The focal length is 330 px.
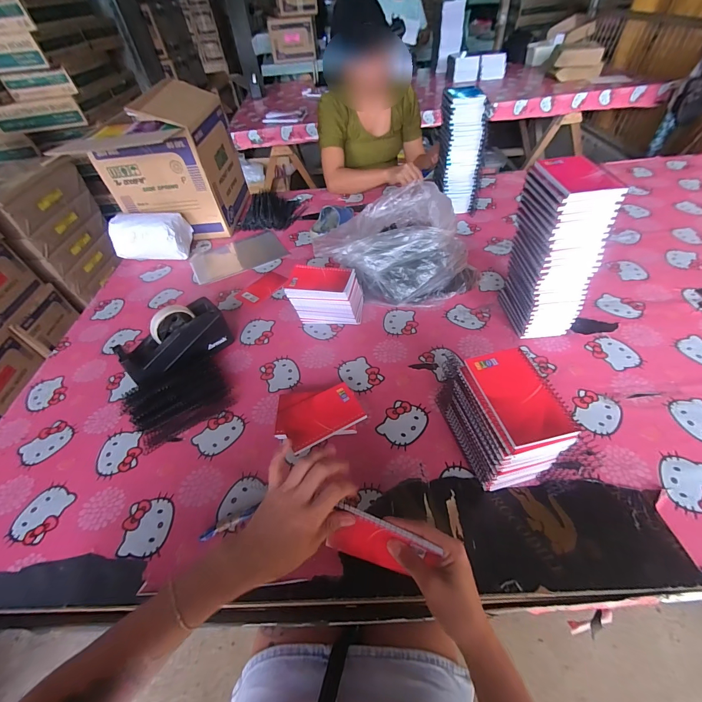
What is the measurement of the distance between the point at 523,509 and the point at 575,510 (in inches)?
2.76

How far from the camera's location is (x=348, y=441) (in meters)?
0.550

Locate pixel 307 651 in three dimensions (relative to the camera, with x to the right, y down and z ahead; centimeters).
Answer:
(-6.6, 45.9, 50.7)

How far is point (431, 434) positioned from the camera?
1.807 feet

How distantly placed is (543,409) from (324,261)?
0.699m

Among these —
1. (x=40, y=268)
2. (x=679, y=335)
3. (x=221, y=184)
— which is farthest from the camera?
(x=40, y=268)

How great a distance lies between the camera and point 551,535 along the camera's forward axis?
44.3 cm

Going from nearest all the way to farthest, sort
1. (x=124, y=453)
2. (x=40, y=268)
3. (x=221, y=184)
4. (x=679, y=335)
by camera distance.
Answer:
(x=124, y=453) < (x=679, y=335) < (x=221, y=184) < (x=40, y=268)

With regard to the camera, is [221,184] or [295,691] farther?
[221,184]

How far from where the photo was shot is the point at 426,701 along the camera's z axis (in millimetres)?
458

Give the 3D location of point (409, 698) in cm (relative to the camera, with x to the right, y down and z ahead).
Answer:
(8.1, 48.0, 45.8)

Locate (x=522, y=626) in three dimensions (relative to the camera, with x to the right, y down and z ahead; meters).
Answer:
(0.542, 0.868, 1.046)

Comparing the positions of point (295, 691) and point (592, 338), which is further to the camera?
point (592, 338)

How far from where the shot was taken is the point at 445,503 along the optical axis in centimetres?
47.9

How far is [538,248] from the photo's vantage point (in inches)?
21.99

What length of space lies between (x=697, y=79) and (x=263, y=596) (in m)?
2.827

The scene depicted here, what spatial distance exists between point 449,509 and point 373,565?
130 mm

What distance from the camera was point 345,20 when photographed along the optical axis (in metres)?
1.040

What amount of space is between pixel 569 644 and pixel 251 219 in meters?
1.653

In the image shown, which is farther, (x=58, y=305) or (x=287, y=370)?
(x=58, y=305)

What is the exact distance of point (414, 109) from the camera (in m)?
1.230

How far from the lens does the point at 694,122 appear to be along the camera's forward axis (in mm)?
1792

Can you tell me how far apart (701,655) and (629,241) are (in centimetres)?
125.5
